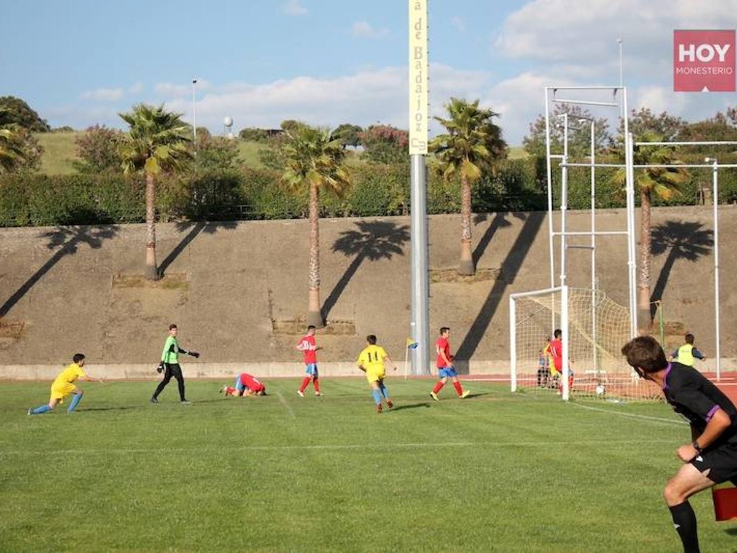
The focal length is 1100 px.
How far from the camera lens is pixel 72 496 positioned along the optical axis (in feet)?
42.6

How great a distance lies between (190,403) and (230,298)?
2844 centimetres

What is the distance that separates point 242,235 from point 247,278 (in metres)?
5.83

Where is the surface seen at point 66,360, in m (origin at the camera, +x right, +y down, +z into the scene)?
(-14.18, 3.96, 51.38)

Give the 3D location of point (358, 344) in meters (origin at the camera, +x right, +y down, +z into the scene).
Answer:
(-0.47, 3.31, 53.59)

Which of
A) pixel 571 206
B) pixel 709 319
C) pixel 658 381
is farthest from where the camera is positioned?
pixel 571 206

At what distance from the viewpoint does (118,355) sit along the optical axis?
52.3 meters

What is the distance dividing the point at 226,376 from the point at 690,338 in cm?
2624

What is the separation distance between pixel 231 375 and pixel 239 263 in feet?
40.8

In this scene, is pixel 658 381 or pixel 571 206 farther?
pixel 571 206

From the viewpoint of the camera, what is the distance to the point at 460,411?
2521 cm

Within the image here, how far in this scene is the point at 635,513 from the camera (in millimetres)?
11650

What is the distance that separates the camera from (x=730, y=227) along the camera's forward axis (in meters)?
62.4

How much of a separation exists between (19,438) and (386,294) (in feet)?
128

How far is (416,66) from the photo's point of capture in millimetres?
48332

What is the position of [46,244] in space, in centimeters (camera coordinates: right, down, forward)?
(-1849, -185, 6300)

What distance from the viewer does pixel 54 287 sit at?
5798cm

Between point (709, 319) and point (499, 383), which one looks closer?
point (499, 383)

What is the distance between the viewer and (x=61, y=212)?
6784 cm

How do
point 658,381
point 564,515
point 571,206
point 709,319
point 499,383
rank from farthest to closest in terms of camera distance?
1. point 571,206
2. point 709,319
3. point 499,383
4. point 564,515
5. point 658,381

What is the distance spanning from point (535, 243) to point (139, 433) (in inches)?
1772

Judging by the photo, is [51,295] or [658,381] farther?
[51,295]

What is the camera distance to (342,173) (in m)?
56.8
